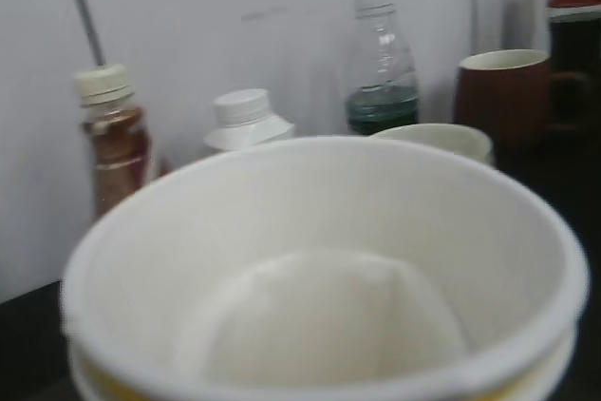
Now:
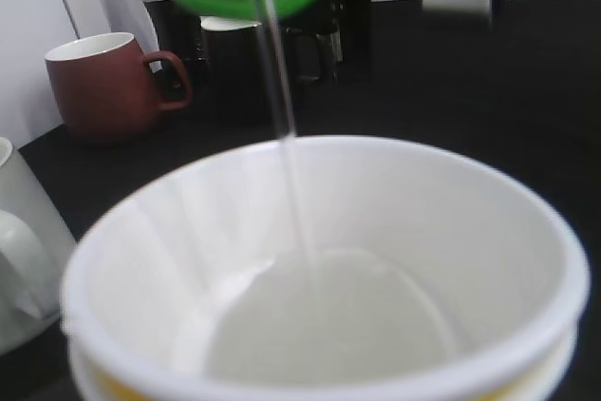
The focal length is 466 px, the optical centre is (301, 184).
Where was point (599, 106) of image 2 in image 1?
out of view
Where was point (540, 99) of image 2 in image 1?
out of view
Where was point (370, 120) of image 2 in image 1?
out of view
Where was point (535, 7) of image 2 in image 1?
out of view
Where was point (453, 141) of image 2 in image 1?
out of view
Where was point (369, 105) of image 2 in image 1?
out of view
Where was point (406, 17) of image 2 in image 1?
out of view
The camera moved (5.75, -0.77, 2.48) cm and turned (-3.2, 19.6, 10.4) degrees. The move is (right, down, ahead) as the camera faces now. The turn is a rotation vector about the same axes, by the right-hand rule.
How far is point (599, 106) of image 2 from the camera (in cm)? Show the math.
In image 1: out of view, so can't triangulate
Depth by eye ~ 37.6 cm
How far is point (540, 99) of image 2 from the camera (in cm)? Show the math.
In image 1: out of view, so can't triangulate
Depth by eye ~ 40.3 cm
